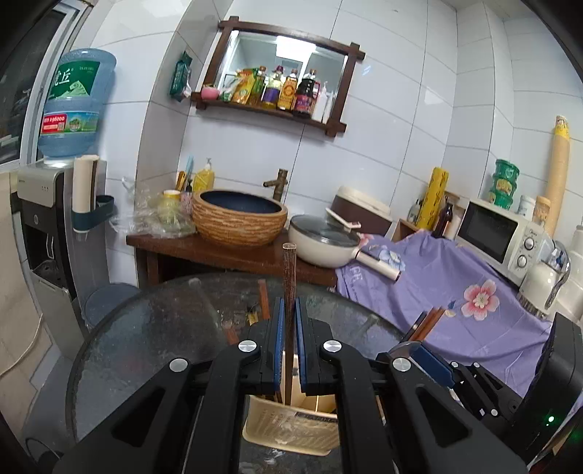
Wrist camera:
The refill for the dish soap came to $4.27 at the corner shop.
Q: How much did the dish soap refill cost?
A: $4.27
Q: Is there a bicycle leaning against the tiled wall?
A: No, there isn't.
Q: In this picture, how far from the camera is the spot at (351, 415) in centimetres? Number only.
A: 4.7
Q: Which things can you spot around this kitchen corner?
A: Water jug, bottles on a shelf, woven-look bowl, lidded pot, microwave, purple cloth, utensils in a holder, gripper
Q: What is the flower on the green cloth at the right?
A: The cloth is purple rather than green, and the flower on it is pink.
Q: How far does the camera sit from the beige utensil holder at pixel (287, 430) in centimetres? Number only.
A: 18.8
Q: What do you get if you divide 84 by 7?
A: 12
Q: Any idea how far the spot at (231, 240) is from the beige utensil holder at pixel (287, 430) in centimetres? Number only.
A: 63.9
Q: Tell me the distance from the viewpoint to the spot at (186, 331). Give it in centimetres. Number only.
A: 39.6
